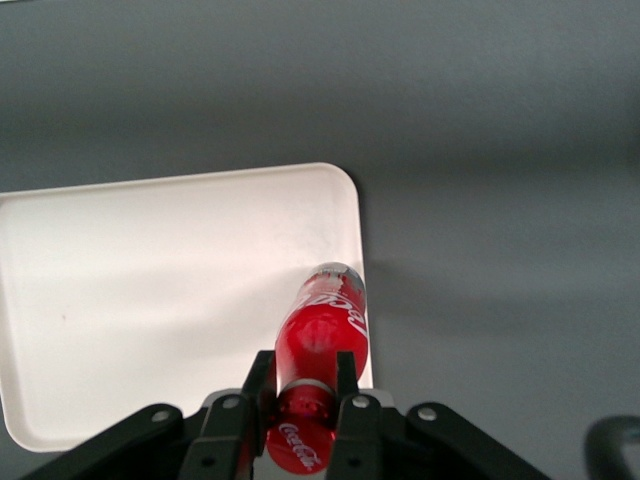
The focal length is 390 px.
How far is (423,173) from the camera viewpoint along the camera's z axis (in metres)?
0.366

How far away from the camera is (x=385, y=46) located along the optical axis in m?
0.358

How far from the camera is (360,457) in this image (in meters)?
0.078

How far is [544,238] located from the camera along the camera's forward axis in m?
0.367

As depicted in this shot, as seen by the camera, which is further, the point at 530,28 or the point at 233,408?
the point at 530,28

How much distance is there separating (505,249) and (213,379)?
1.041 feet

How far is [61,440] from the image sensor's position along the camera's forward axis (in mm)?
404

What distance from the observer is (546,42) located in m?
0.352

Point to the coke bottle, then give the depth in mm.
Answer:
(323,337), 181 mm

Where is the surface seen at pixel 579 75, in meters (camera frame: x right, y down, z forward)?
(0.236, -0.153, 0.353)

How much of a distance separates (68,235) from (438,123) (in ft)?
1.249

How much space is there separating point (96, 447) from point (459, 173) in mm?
348

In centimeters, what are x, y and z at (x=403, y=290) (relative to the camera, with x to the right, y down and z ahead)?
(7.7, 4.9, 37.6)

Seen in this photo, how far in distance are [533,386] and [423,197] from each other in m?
0.218

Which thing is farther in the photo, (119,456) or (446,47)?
(446,47)

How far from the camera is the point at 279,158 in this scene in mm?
370

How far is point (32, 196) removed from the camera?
382 millimetres
